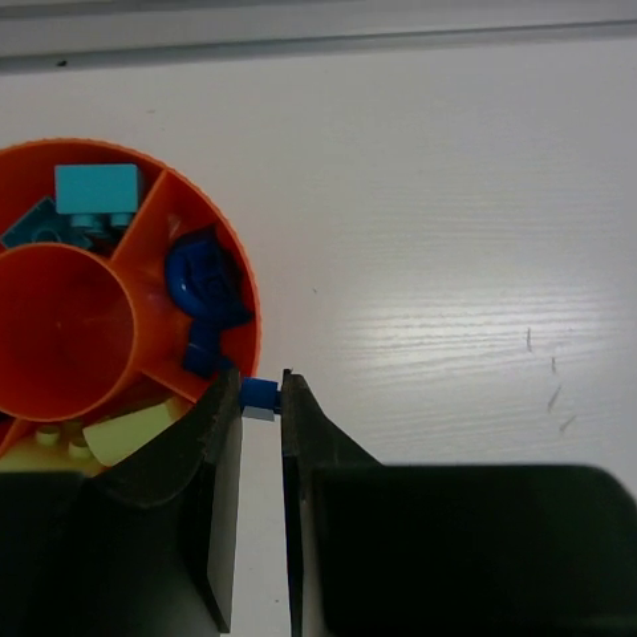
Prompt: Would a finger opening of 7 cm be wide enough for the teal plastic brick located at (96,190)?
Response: Yes.

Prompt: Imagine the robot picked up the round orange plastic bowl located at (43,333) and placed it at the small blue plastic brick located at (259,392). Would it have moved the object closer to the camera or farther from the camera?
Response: Closer.

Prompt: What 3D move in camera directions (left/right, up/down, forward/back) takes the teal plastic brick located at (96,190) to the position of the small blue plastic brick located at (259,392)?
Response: Right by 6.7 cm, then down by 7.0 cm, then back by 6.1 cm.

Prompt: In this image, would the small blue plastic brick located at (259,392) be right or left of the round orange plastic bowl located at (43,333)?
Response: Right.

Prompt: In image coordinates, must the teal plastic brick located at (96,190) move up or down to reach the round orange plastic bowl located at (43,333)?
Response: Down.

